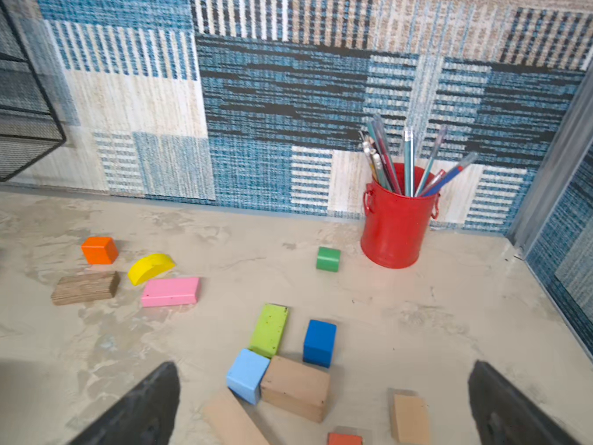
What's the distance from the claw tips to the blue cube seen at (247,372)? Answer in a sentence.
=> The distance separating the blue cube seen at (247,372) from the fingertips is 205 millimetres.
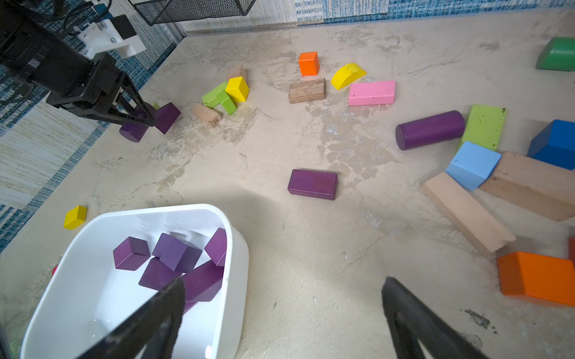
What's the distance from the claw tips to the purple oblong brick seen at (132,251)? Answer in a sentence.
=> The distance separating the purple oblong brick seen at (132,251) from the fingertips is 274 millimetres.
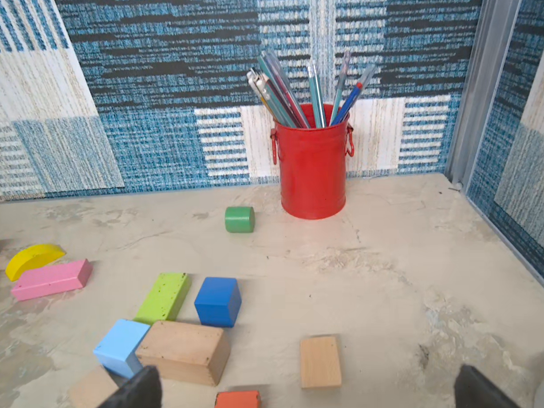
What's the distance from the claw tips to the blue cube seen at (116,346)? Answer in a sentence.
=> The distance separating the blue cube seen at (116,346) from the fingertips is 198 millimetres.
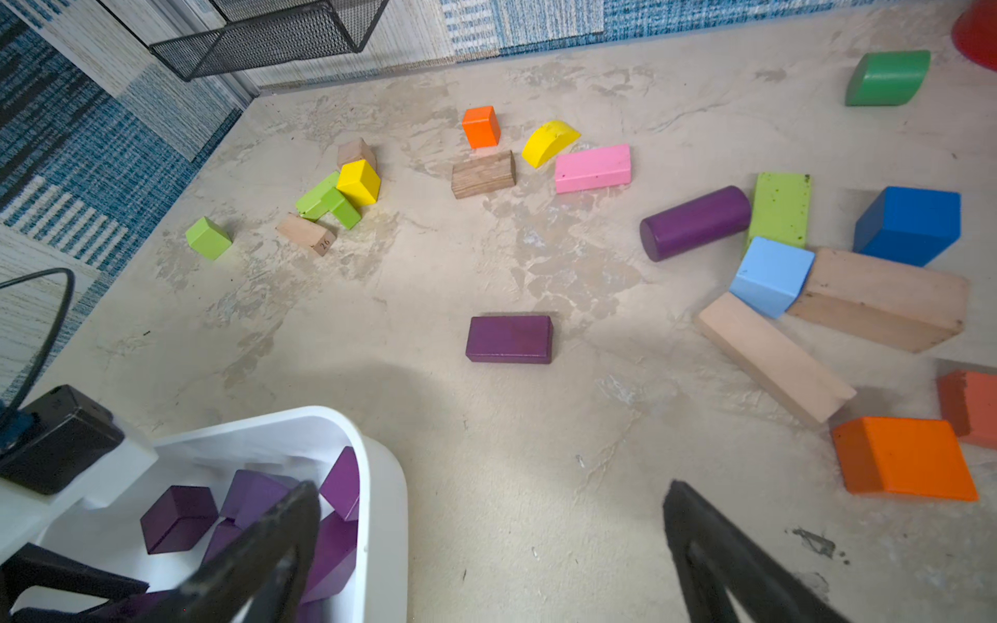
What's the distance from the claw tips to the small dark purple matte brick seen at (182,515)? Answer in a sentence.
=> The distance separating the small dark purple matte brick seen at (182,515) from the fingertips is 276 millimetres.
